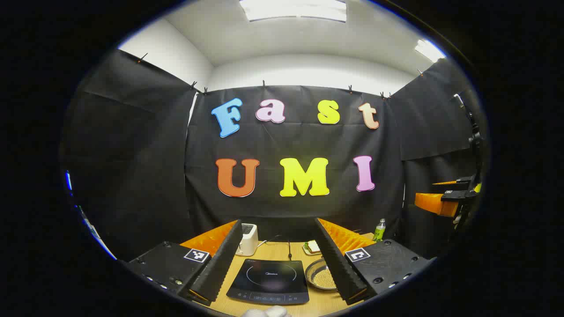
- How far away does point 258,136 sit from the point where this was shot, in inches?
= 38.5
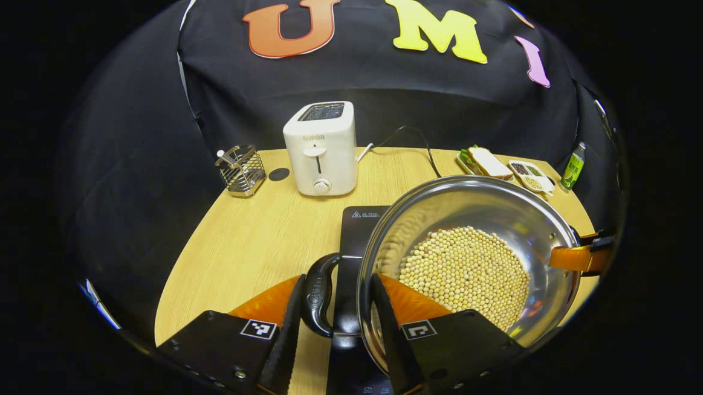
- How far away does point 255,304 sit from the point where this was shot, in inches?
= 3.4
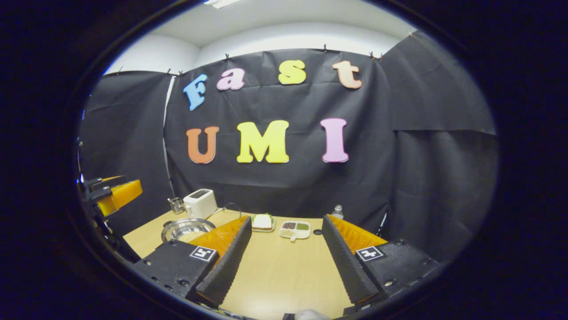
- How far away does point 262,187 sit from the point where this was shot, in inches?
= 38.0
